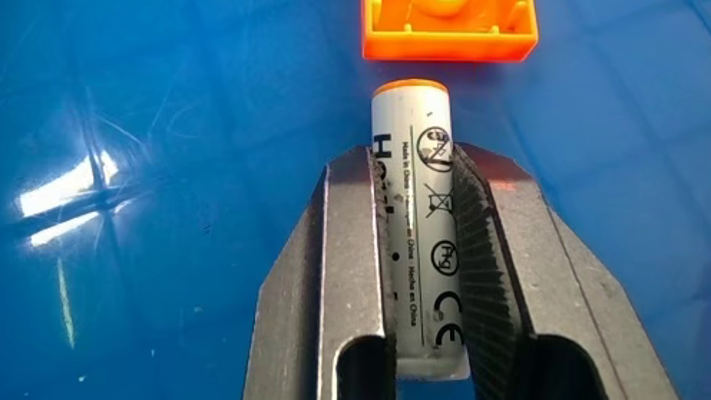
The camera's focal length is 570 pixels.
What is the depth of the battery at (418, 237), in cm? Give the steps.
Real span ≈ 5.0 cm
Edge pixels: (408, 80), (427, 378)
Span in pixels = √((427 - 408)² + (378 - 80)²) = 299 px
Distance = focal length × real span / span in pixels = 570 × 5.0 / 299 = 9.5 cm
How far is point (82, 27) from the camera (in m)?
0.12
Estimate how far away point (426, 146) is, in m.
0.10
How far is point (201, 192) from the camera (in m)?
0.11
